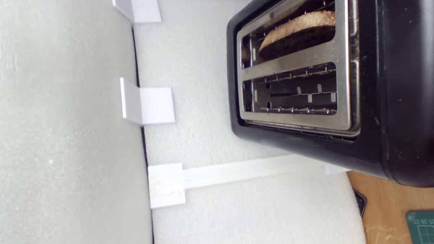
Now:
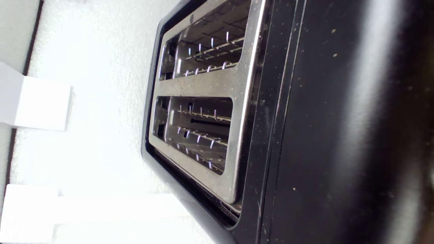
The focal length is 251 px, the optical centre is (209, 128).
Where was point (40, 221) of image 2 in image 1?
[175, 188]
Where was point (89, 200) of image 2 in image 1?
[203, 170]
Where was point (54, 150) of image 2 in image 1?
[172, 138]
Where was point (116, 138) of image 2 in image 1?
[210, 122]
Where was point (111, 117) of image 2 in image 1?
[202, 107]
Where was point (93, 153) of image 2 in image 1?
[197, 136]
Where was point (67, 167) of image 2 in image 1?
[183, 149]
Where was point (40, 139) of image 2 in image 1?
[161, 131]
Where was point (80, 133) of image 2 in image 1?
[185, 123]
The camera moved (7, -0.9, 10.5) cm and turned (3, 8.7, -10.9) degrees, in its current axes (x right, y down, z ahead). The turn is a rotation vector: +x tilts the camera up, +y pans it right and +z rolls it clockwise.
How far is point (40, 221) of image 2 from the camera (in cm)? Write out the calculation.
Match in image 1: (175, 188)
Lens distortion: small
With the camera's turn undone = (175, 188) rotated by (-3, -8.7, 10.9) degrees = (122, 193)
Disparity in x = 122 - 40 = 82 px
Pixels from centre = 122 - 209 = -87 px
Depth = (focal length × move right - pixels from centre × move ahead) / disparity = (251 × 7 - (-87) × 10.5) / 82 = (1757 - (-913.5)) / 82 = 2670.5 / 82 = 32.6 cm
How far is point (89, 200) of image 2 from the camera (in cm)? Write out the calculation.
Match in image 1: (203, 170)
Lens distortion: small
With the camera's turn undone = (203, 170) rotated by (-3, -8.7, 10.9) degrees = (155, 179)
Disparity in x = 155 - 89 = 66 px
Pixels from centre = 155 - 209 = -54 px
Depth = (focal length × move right - pixels from centre × move ahead) / disparity = (251 × 7 - (-54) × 10.5) / 66 = (1757 - (-567)) / 66 = 2324 / 66 = 35.2 cm
